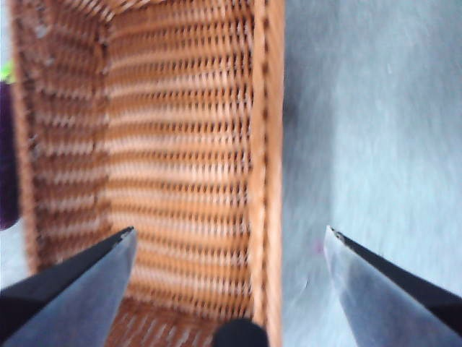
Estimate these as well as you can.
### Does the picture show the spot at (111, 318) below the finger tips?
yes

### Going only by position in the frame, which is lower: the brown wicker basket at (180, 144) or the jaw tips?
the jaw tips

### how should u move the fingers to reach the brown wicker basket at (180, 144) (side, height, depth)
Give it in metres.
left: 0.040, up: 0.006, forward: 0.114

